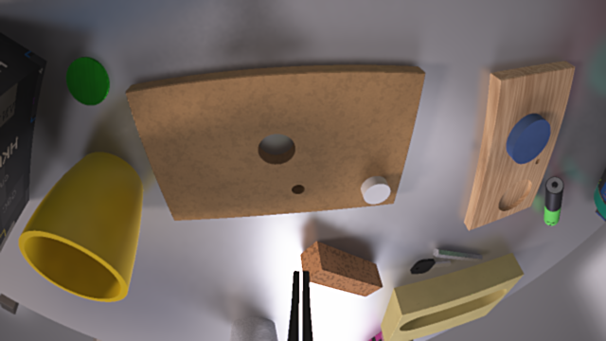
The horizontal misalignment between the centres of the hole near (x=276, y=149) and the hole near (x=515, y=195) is 18.9cm.
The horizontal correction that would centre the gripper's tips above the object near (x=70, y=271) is 11.0cm.
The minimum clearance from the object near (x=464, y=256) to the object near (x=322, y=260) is 5.3cm.
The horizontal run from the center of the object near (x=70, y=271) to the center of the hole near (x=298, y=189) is 11.4cm.
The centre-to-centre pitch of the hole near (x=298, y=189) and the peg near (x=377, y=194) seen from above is 4.3cm.
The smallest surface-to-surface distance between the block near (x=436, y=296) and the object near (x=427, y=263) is 2.4cm.
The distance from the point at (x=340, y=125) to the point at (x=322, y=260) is 10.0cm.
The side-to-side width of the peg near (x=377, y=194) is 1.6cm.
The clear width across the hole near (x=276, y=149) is 1.8cm.
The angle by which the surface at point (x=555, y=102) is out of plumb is 90 deg.
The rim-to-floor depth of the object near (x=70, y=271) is 6.1cm.
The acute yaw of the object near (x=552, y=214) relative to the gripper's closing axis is 52 deg.
